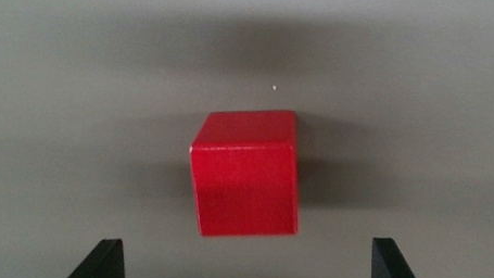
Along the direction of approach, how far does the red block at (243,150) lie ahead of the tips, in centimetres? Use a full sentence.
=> Depth-wise, along the approach, the red block at (243,150) lies in front of the fingers by 3.4 centimetres.
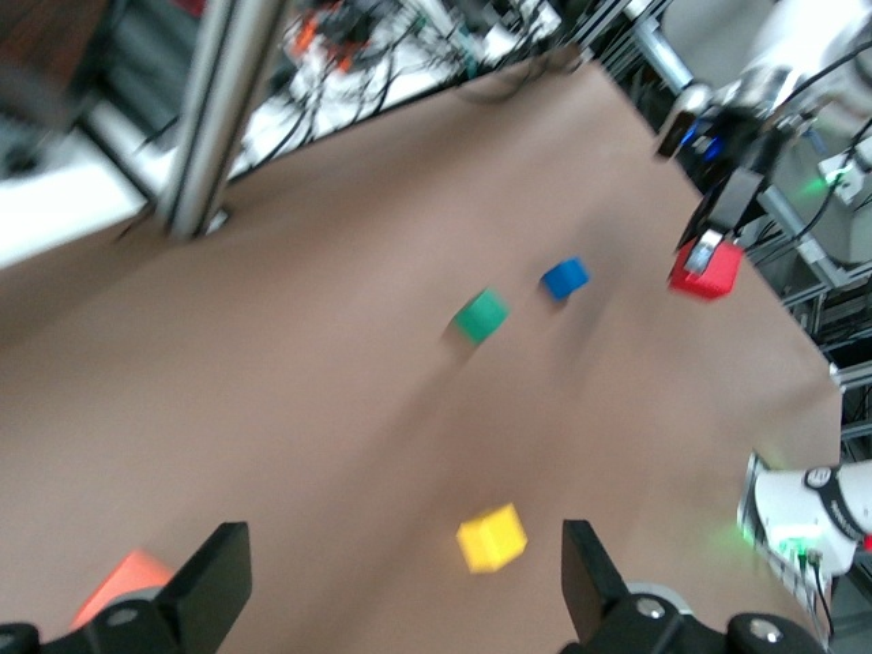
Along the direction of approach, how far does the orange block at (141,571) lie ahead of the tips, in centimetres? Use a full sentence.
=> Depth-wise, along the approach, the orange block at (141,571) lies in front of the fingers by 23.1 centimetres.
